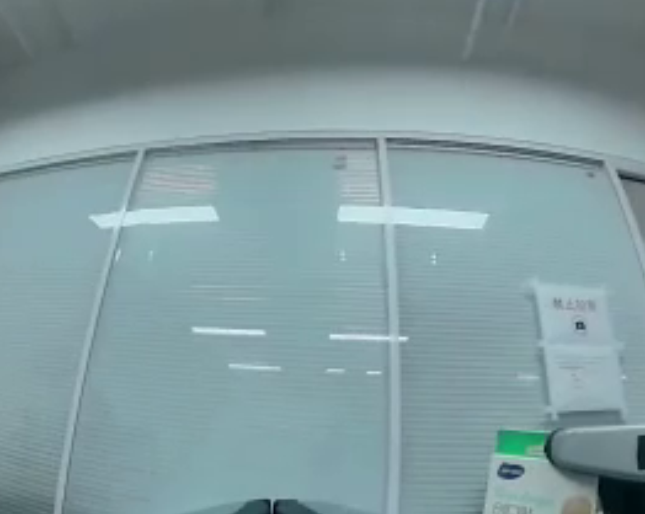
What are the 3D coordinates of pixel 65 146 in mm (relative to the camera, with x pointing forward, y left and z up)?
(1884, 1476, 710)

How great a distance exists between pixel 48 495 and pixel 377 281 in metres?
1.525

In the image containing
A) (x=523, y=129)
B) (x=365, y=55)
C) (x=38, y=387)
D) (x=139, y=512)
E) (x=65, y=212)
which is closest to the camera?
(x=139, y=512)

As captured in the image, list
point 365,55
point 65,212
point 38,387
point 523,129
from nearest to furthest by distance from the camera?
point 38,387 → point 65,212 → point 523,129 → point 365,55

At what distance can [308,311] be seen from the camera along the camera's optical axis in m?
1.363

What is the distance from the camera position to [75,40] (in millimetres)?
2442

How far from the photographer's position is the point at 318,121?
1880 millimetres

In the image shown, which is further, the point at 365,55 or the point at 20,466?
the point at 365,55

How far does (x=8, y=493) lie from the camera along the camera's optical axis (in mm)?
959

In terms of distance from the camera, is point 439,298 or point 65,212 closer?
point 439,298

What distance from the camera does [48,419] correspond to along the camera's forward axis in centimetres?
112.1

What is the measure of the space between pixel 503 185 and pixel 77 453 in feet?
7.019

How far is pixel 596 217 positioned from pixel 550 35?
1.574 m

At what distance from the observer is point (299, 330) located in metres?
1.324

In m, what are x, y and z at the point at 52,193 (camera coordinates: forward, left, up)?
(1.715, 1.429, 0.399)

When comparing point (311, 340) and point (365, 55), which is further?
point (365, 55)

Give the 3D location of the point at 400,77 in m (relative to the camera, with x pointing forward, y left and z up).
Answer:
(2.080, -0.448, 1.024)

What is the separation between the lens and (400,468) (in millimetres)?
1089

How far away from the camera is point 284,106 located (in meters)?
1.944

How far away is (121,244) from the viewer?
4.987 ft

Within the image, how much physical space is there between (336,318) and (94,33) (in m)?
2.882

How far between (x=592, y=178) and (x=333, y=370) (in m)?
1.673

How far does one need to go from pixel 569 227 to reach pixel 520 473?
174.2 centimetres
